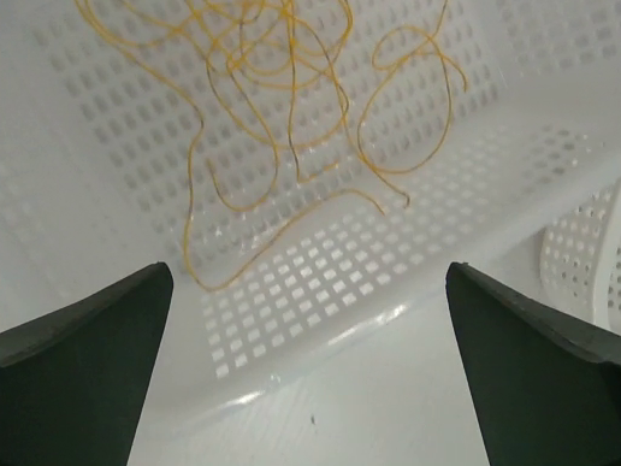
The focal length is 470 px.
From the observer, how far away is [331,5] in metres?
0.298

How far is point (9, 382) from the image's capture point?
0.072 metres

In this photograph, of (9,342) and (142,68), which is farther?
(142,68)

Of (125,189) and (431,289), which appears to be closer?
(431,289)

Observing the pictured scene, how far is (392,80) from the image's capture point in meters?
0.313

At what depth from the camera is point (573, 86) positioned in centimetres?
28.8

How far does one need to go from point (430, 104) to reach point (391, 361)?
19.0 centimetres

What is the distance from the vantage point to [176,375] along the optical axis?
0.777 feet

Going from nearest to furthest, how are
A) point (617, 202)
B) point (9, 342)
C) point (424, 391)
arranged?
1. point (9, 342)
2. point (617, 202)
3. point (424, 391)

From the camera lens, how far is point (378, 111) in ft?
1.033

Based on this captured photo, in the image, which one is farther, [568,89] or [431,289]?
[568,89]

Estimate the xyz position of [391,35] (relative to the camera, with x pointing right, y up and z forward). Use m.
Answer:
(0.054, 0.131, 0.308)

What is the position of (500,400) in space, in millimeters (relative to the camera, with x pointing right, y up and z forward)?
(44, -39, 109)

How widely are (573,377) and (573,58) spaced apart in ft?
0.893

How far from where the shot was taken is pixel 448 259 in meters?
0.241

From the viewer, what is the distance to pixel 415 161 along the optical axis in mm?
322

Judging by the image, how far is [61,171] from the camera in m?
0.264

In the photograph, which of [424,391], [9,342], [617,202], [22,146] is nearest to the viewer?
[9,342]

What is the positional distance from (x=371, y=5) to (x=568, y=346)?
0.278 metres

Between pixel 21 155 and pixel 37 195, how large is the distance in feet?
0.072

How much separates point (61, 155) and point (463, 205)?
23.3cm

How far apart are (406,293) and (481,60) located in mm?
187

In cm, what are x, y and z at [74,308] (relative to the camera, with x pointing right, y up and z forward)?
(-5.2, -1.7, 10.4)
